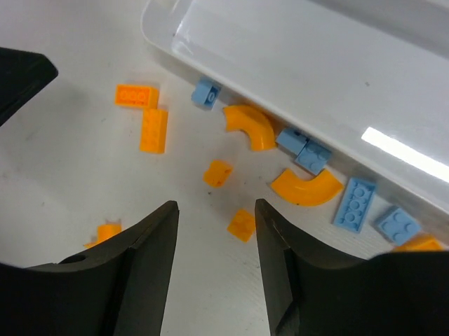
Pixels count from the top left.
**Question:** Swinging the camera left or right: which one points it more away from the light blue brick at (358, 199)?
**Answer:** left

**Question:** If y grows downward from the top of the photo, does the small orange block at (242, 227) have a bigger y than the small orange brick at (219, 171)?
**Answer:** yes

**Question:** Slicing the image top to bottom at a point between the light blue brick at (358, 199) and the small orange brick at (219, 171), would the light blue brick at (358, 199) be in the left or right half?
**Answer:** right

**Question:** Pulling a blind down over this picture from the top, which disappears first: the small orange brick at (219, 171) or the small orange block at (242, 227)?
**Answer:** the small orange brick

